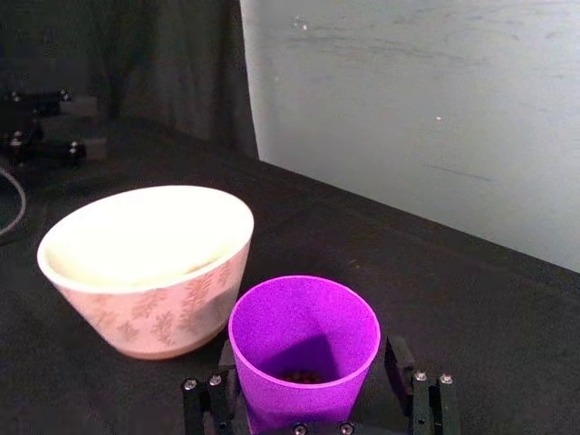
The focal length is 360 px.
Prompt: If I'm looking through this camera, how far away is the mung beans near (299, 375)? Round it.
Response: 17 cm

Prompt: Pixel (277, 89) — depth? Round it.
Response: 88 cm

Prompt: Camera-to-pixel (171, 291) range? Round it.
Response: 19 cm

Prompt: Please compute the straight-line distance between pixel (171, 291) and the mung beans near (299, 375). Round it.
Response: 8 cm

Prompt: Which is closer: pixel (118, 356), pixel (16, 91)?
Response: pixel (118, 356)

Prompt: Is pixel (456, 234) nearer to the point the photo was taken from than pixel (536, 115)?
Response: yes

